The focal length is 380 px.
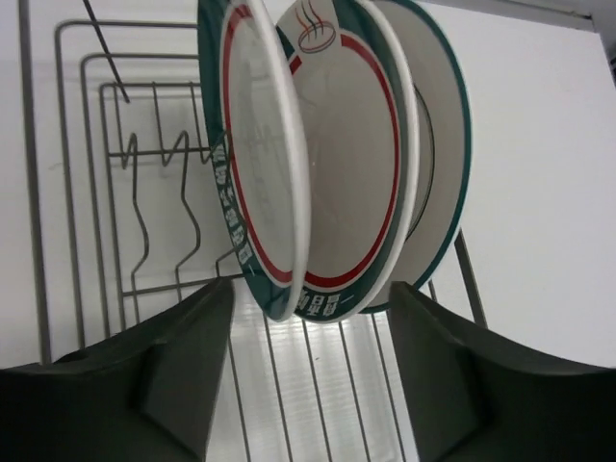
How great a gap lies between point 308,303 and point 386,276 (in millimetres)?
70

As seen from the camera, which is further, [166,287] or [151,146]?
[151,146]

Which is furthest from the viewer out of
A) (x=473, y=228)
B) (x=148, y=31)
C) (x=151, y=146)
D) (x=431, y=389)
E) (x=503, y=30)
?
(x=503, y=30)

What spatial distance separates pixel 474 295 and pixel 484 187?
12.3 cm

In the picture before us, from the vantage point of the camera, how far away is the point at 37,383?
46 millimetres

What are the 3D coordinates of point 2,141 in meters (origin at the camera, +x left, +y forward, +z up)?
(0.240, 0.287, 0.072)

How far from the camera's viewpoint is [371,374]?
32.7cm

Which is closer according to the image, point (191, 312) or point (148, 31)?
point (191, 312)

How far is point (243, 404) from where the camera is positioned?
291mm

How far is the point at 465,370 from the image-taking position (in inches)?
2.96

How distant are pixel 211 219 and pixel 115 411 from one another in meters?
0.264

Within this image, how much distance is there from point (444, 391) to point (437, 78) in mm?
149

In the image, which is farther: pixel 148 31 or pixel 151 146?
pixel 148 31

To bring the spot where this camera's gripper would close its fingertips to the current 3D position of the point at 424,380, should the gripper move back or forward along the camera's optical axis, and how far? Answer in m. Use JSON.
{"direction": "back", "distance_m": 0.047}

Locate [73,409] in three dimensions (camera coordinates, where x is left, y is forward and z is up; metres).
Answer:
(0.034, 0.053, -0.025)

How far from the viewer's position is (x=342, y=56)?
197mm

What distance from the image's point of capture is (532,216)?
427 mm

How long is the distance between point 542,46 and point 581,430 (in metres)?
0.609

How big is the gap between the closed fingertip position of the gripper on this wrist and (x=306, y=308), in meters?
0.081

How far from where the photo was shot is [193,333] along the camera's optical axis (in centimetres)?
10.4

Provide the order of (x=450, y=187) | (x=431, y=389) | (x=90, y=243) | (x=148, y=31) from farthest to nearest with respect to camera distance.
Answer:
(x=148, y=31), (x=90, y=243), (x=450, y=187), (x=431, y=389)

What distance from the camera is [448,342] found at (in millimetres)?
85

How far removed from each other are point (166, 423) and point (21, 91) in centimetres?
33.4

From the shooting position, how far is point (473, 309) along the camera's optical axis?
0.373m

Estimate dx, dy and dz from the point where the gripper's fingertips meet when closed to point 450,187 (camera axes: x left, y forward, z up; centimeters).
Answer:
(-6.6, 2.7, 4.4)

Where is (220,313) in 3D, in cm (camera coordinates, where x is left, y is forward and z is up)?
(3.3, 13.4, -2.7)

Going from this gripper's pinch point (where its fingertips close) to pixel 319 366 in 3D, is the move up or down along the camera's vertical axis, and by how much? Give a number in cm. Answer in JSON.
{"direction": "down", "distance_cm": 8.7}
